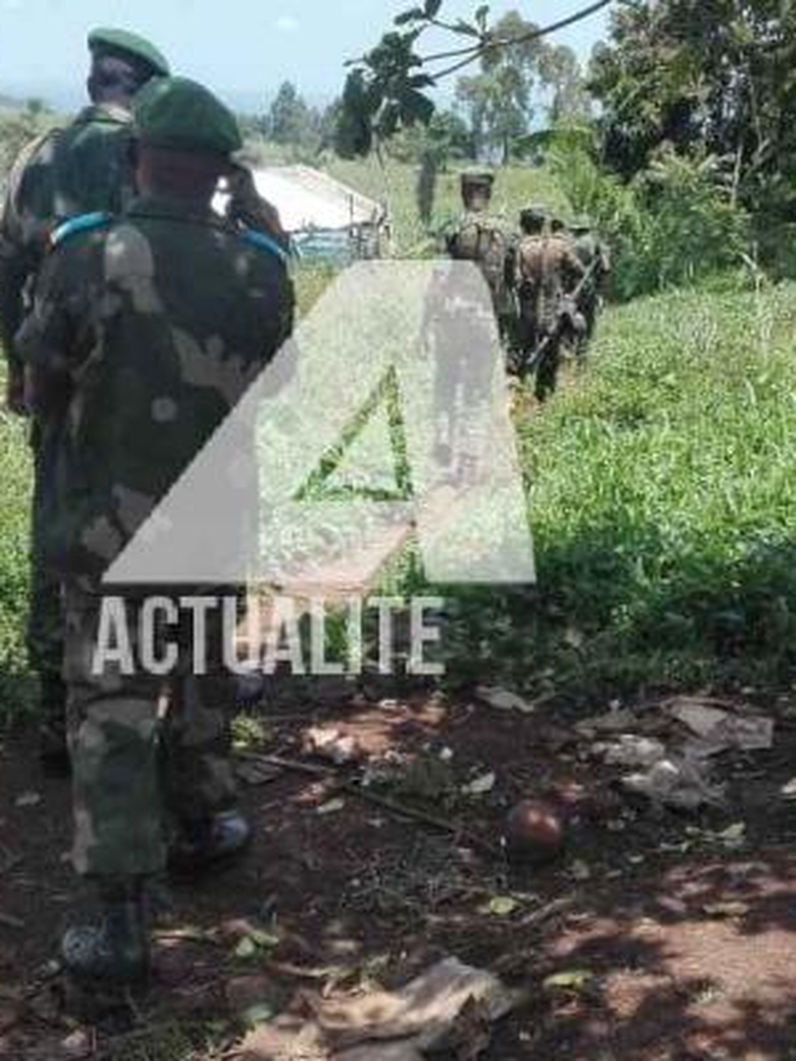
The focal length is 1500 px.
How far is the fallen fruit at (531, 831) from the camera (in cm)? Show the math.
Edges: (501, 831), (569, 831)
Real size ≈ 16.5 cm
Apparent size = 569 - 501 = 68 px
Depth = focal length * real size / apparent size = 1500 * 16.5 / 68 = 364.0 cm
